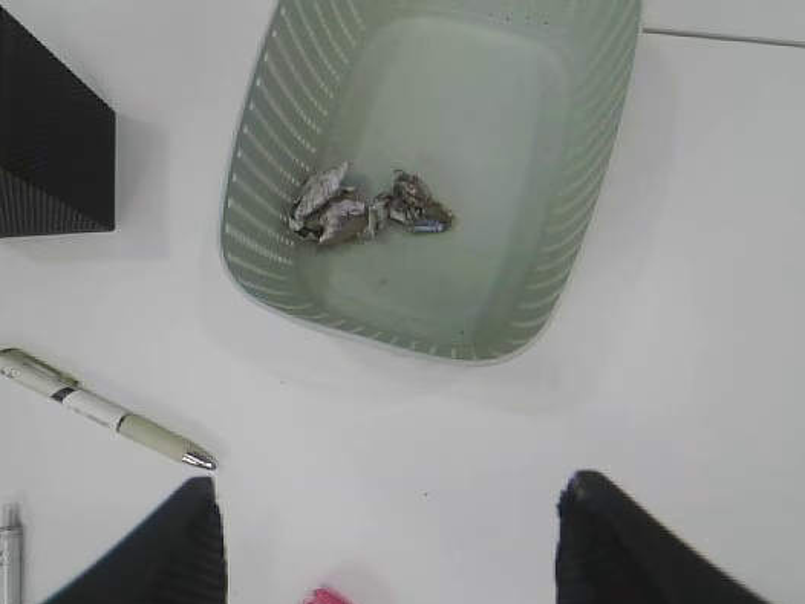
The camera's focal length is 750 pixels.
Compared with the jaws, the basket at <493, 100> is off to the right.
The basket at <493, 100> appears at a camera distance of 41 centimeters.
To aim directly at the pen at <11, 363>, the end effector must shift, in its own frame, down.
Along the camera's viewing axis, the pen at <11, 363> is 41 centimeters out.
